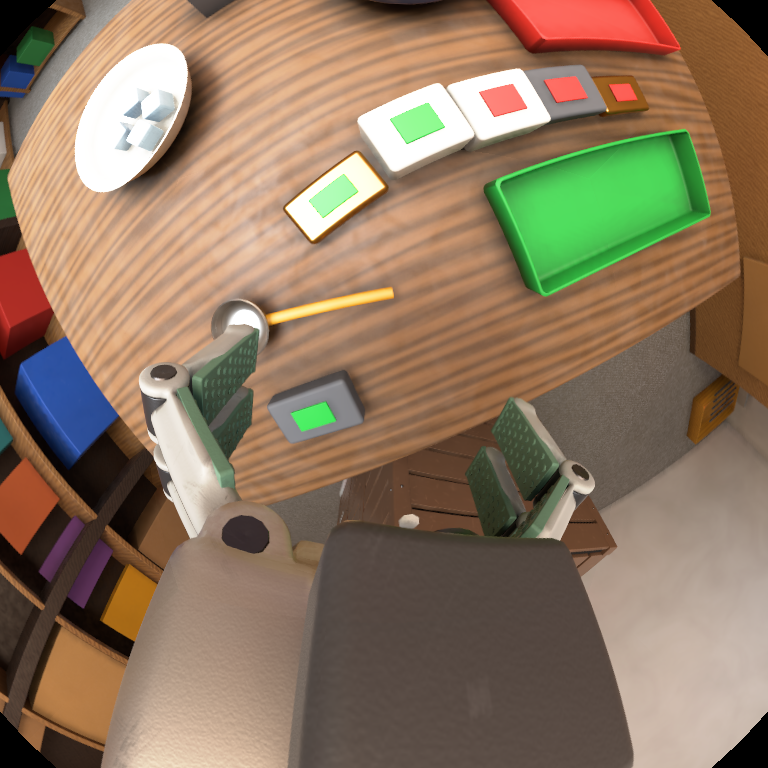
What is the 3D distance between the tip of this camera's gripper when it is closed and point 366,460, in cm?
28.1

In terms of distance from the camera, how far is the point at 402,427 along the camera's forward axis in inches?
14.73

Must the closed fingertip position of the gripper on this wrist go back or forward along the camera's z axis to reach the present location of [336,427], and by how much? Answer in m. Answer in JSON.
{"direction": "forward", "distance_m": 0.202}

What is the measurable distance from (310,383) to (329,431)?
0.06 metres

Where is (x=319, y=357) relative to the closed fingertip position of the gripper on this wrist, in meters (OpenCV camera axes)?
(-0.067, -0.042, 0.194)

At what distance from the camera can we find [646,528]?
138.6cm

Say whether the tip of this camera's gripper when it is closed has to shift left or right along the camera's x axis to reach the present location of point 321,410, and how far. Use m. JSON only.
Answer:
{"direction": "left", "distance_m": 0.064}

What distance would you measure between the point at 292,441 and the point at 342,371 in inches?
4.18

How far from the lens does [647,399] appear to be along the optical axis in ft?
4.20

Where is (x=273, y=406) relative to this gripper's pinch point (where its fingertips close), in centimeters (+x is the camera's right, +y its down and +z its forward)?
(-12.0, 1.3, 19.0)

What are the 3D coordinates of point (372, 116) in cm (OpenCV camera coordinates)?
(-0.9, -21.1, 17.5)

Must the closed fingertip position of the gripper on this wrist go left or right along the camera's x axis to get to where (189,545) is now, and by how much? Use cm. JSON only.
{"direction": "left", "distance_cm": 2.7}

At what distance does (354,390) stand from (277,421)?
0.10 meters

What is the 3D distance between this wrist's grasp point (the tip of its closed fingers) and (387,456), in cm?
27.5

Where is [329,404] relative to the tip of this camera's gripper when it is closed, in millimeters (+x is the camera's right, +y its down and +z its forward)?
(-55, 10, 187)

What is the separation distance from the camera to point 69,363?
3.128 feet

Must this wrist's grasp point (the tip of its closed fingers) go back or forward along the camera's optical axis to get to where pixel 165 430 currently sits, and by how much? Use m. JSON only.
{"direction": "back", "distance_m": 0.074}

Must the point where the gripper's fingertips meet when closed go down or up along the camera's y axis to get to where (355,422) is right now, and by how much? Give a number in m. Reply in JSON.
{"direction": "down", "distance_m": 0.030}

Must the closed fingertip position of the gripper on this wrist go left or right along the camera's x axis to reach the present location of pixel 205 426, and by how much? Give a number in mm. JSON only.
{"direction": "left", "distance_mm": 38}

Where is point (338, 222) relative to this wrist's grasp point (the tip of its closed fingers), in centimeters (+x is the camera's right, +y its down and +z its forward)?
(-3.7, -15.8, 11.0)
